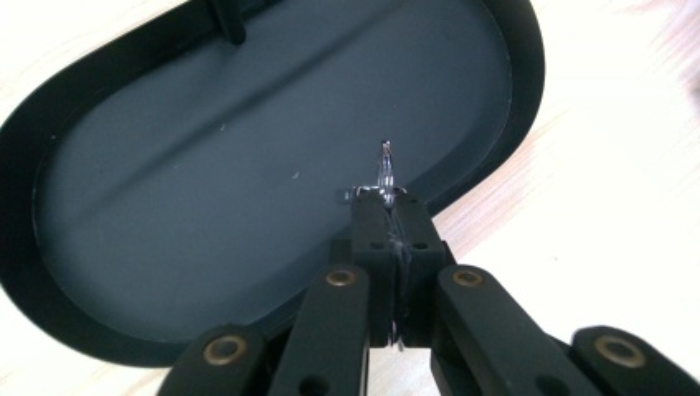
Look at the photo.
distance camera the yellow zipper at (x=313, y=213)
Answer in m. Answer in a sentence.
I'd need a view that shows the yellow zipper, and this one doesn't.
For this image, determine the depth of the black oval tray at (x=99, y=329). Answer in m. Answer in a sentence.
It's roughly 0.180 m from the lens.
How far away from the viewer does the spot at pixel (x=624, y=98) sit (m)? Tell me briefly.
Roughly 0.246 m from the viewpoint.
